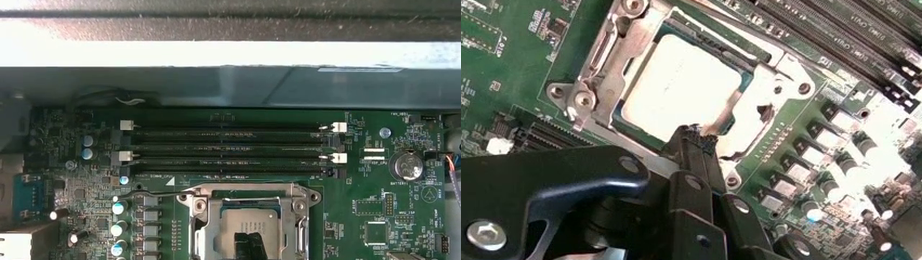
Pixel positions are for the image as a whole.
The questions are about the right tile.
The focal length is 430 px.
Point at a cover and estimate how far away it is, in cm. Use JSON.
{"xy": [635, 45], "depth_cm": 17.3}
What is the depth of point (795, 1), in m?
0.167
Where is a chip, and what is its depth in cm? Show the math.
Location: (675, 86)
Edges: (652, 135), (706, 52)
Size in the image = √((706 − 652)² + (135 − 52)²) = 99 px
Physical size ≈ 4.3 cm
Distance from the camera = focal length × physical size ÷ size in the image = 430 × 4.3 ÷ 99 = 18.7 cm
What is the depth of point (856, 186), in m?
0.215
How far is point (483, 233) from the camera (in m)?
0.072
